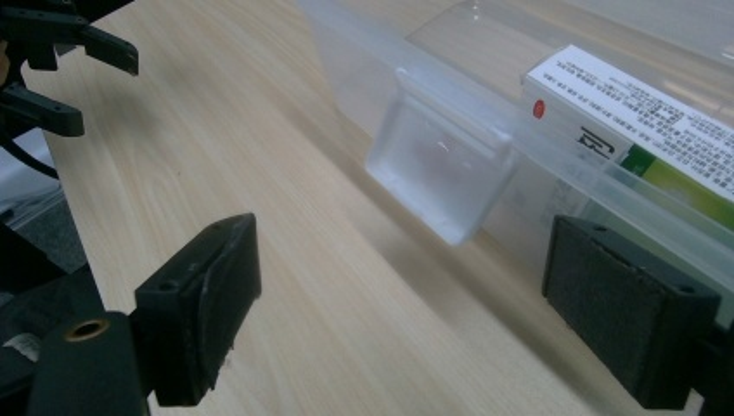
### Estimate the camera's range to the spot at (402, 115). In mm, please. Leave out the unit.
174

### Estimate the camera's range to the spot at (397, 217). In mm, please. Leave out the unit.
243

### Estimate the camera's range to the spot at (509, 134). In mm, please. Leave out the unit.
142

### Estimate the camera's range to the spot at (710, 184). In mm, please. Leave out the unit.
118

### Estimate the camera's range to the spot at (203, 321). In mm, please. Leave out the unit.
67

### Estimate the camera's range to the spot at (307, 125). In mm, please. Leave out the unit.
299

